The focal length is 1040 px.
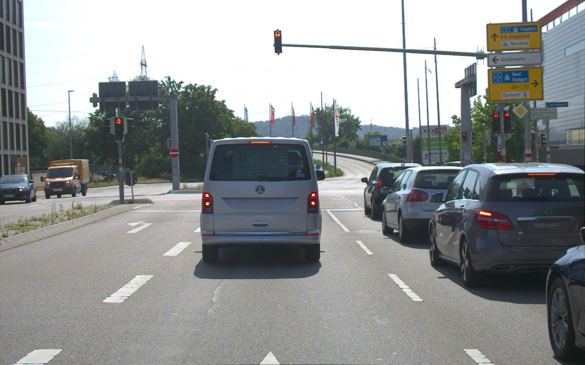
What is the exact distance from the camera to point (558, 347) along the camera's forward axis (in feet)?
26.9

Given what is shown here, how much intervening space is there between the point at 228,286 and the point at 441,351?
5.17m

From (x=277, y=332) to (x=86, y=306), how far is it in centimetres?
275

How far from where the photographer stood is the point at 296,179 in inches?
617

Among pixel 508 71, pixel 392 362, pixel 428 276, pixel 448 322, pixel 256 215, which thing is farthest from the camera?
pixel 508 71

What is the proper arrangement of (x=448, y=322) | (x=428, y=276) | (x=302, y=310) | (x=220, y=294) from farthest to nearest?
(x=428, y=276) > (x=220, y=294) > (x=302, y=310) > (x=448, y=322)

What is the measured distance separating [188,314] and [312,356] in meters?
2.63

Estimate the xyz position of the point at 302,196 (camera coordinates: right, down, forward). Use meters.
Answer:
(0.18, 0.26, 15.69)

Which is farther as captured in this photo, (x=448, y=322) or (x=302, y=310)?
(x=302, y=310)

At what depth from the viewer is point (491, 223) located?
12.6 metres

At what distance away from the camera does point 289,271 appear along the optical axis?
50.2 ft

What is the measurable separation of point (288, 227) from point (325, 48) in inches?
905

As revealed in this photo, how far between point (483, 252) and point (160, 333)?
15.9 ft

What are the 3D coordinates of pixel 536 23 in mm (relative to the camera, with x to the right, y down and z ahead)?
(8855, -5561, 37561)

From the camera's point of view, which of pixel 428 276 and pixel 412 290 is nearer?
pixel 412 290

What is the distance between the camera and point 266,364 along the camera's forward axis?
8011 millimetres

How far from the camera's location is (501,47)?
37745 mm

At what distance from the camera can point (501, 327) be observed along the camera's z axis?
9.95m

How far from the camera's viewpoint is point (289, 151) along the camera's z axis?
51.9 feet

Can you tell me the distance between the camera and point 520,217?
41.1ft

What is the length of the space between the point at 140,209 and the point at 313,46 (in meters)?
8.93

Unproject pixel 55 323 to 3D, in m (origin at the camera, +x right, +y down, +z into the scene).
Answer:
(-2.28, 1.39, 10.12)

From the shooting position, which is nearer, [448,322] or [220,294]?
[448,322]
